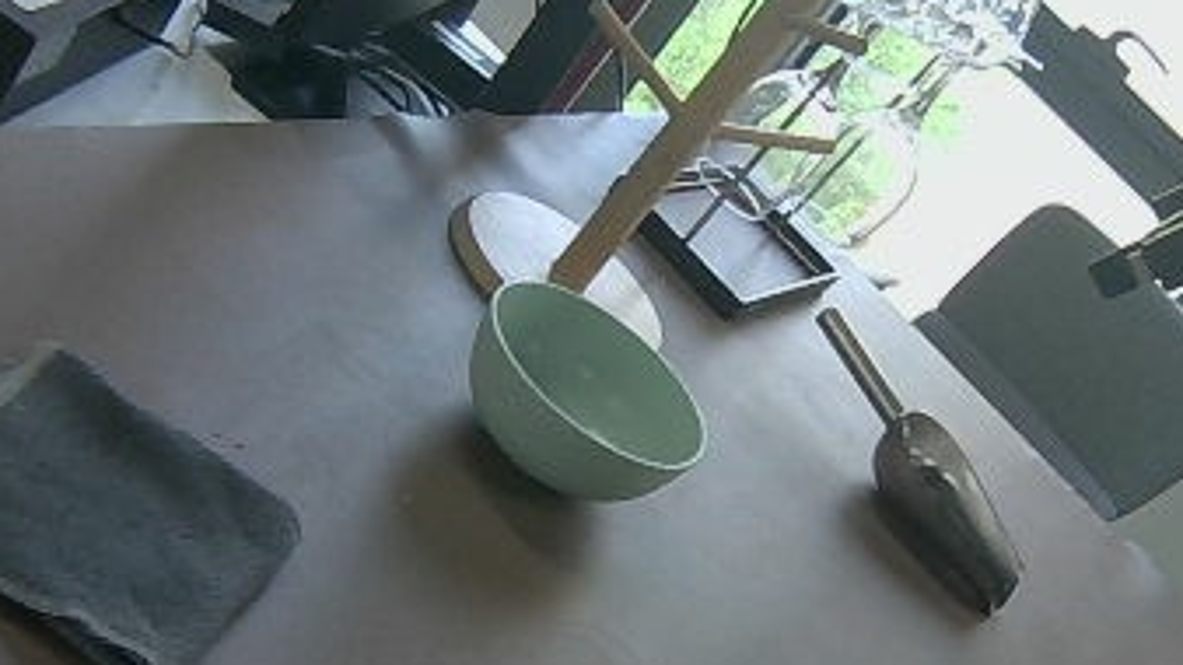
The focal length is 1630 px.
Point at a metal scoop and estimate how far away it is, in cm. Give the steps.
Location: (929, 484)
Endpoints: (830, 310), (995, 606)
Apparent span = √((995 − 830)² + (606 − 310)²) = 339 px
Real span ≈ 23.5 cm
Distance from the camera = focal length × real span / apparent span = 1630 × 23.5 / 339 = 113.0 cm
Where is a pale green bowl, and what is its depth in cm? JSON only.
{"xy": [610, 404], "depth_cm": 88.6}
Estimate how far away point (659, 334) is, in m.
1.031
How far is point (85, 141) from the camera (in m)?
0.771
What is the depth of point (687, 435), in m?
0.862
